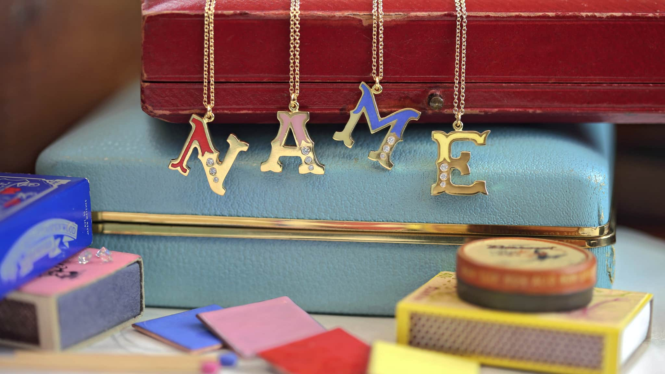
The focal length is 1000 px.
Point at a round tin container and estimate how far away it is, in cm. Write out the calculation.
Pixel: (524, 275)
Edges: (457, 271), (595, 279)
Apparent size = √((595 − 457)² + (279 − 271)²) = 138 px
Physical size ≈ 3.2 cm
Depth = focal length × physical size / apparent size = 1000 × 3.2 / 138 = 23.2 cm
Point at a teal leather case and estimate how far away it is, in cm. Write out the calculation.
Pixel: (336, 194)
Edges: (36, 170), (611, 194)
Apparent size = √((611 − 36)² + (194 − 170)²) = 576 px
Physical size ≈ 15.5 cm
Depth = focal length × physical size / apparent size = 1000 × 15.5 / 576 = 26.9 cm
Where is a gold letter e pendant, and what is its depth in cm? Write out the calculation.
Pixel: (455, 162)
Edges: (454, 194), (457, 121)
Apparent size = √((457 − 454)² + (194 − 121)²) = 73 px
Physical size ≈ 1.9 cm
Depth = focal length × physical size / apparent size = 1000 × 1.9 / 73 = 26.0 cm
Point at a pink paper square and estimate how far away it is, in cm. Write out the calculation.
Pixel: (260, 325)
Edges: (207, 327), (318, 323)
Apparent size = √((318 − 207)² + (327 − 323)²) = 111 px
Physical size ≈ 2.8 cm
Depth = focal length × physical size / apparent size = 1000 × 2.8 / 111 = 25.2 cm
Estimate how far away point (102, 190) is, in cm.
27.0
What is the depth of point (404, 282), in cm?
26.8
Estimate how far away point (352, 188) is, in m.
0.26
